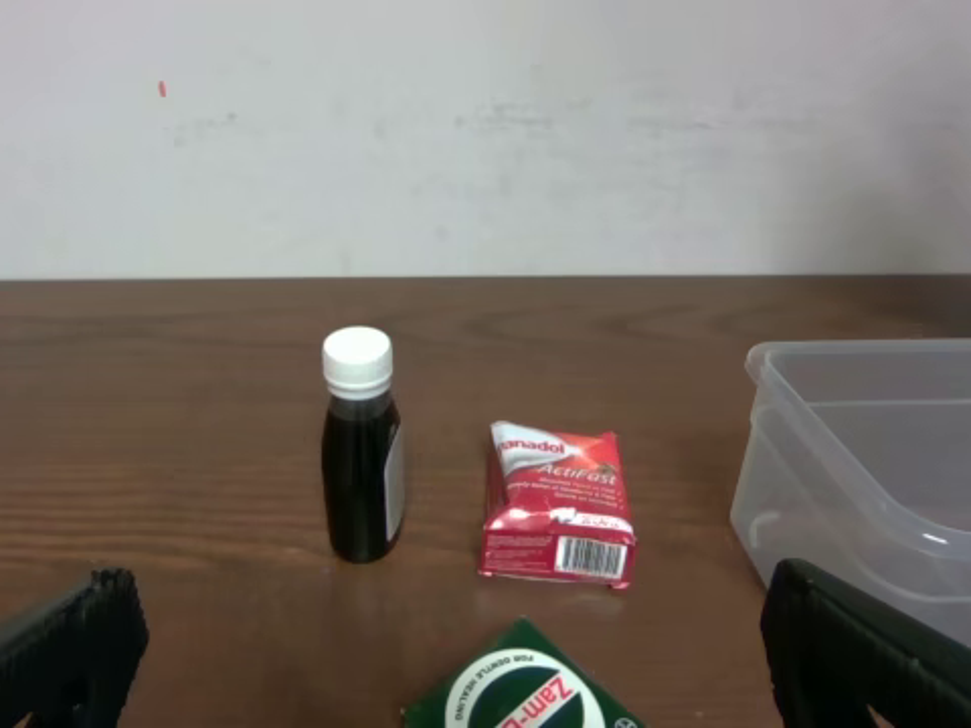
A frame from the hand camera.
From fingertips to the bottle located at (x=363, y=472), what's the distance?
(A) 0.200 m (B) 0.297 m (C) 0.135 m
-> (A) 0.200 m
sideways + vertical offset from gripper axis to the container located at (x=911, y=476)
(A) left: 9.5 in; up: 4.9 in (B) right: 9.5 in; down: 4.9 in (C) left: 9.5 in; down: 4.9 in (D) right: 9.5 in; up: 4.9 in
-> (B) right: 9.5 in; down: 4.9 in
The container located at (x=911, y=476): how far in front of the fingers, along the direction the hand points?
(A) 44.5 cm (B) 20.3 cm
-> (B) 20.3 cm
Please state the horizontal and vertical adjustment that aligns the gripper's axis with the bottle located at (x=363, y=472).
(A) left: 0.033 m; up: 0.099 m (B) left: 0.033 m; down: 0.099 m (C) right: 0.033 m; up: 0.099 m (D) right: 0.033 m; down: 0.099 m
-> (B) left: 0.033 m; down: 0.099 m
